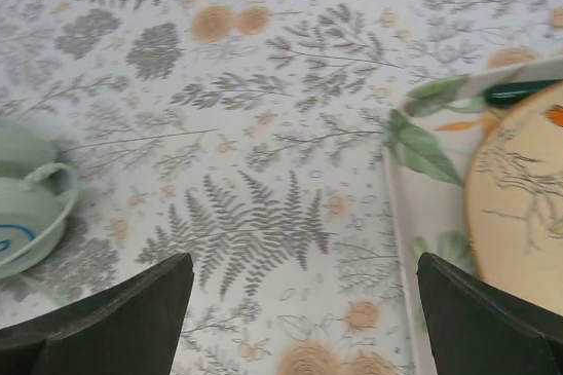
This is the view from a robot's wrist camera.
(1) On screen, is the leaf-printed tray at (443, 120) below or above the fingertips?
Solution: In the picture, the leaf-printed tray at (443, 120) is above the fingertips.
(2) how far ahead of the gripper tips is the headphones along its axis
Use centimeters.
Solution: Around 10.2 cm to go.
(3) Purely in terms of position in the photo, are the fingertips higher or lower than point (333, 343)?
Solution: In the photo, the fingertips appear higher than point (333, 343).
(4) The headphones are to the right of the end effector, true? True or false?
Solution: False.
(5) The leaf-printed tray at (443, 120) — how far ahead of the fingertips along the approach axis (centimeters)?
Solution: 15.8 cm more.
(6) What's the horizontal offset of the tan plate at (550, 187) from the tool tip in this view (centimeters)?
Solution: It comes to 15.4 cm right.
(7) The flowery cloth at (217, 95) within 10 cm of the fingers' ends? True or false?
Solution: False.
